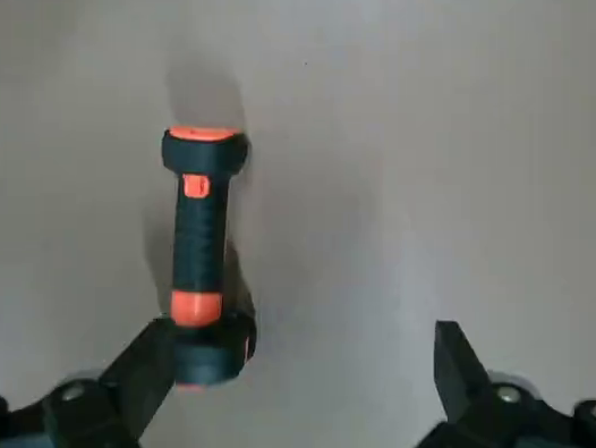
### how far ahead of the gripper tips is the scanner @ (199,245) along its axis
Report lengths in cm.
11.7

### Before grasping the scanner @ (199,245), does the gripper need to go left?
Yep.

